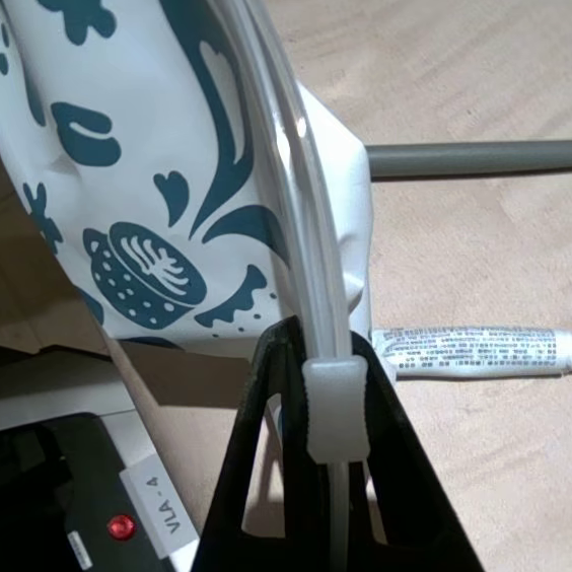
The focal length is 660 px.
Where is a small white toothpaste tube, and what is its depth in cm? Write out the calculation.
Pixel: (452, 352)
Edges: (494, 327), (494, 377)
Span in the image = 377 - 327 = 50 px
Actual span ≈ 1.5 cm
Distance from the camera = focal length * actual span / span in the image = 660 * 1.5 / 50 = 19.8 cm
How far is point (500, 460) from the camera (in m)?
0.188
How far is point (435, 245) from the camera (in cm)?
20.7
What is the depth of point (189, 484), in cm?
20.7
